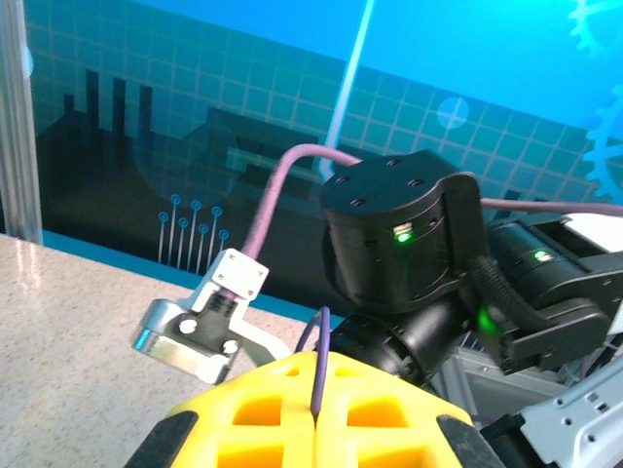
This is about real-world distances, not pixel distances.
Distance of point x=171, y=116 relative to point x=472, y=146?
45.0 cm

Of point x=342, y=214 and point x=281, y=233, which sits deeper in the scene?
point x=281, y=233

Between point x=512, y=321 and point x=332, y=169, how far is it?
42.7 cm

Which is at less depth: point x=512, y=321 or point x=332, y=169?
point x=512, y=321

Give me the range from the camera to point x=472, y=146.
53.9 cm

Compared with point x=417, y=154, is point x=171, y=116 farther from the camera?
yep

